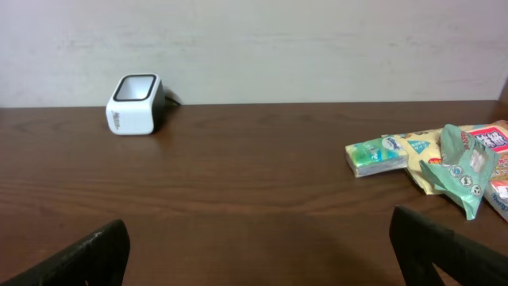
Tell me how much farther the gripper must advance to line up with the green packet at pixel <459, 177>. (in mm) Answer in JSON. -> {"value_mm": 200}
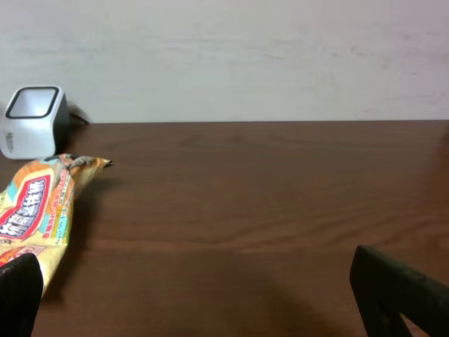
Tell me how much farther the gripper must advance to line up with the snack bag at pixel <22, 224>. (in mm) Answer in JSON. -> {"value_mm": 182}
